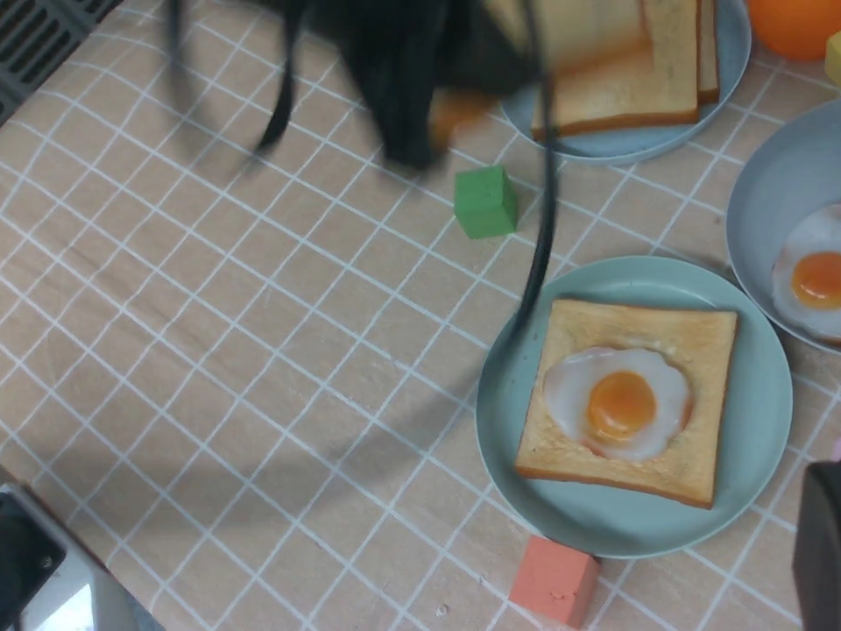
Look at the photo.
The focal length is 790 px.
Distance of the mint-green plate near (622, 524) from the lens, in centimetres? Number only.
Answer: 45.4
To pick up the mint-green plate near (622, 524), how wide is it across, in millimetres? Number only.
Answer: 186
